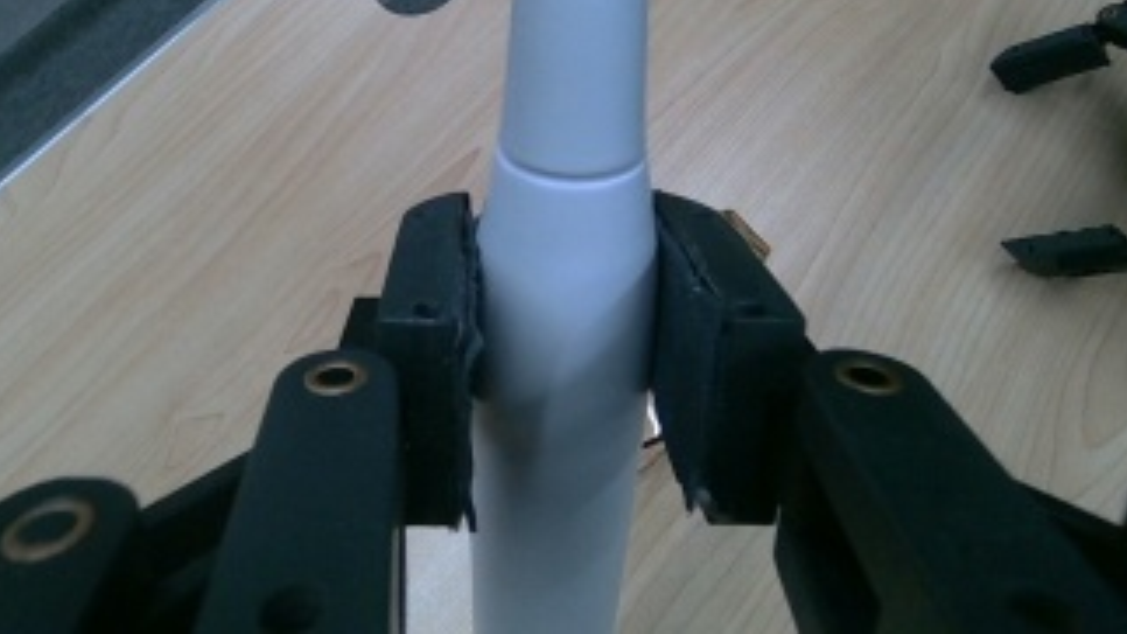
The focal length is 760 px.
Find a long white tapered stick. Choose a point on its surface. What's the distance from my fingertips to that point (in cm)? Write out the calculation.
Where the fingertips would meet: pixel (544, 264), depth ≈ 11.4 cm
Long white tapered stick: pixel (568, 215), depth ≈ 8.4 cm
Ahead = object depth - fingertip depth = 8.4 - 11.4 = -3.0 cm
Right of the fingertips ≈ 0.0 cm
Down from the fingertips ≈ -0.7 cm
Straight-line distance = √(ahead² + right² + down²) = √((-3.0)² + 0.0² + (-0.7)²) = 3.1 cm
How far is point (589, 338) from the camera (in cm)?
9.0
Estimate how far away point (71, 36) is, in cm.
124.3
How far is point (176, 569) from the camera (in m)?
0.07
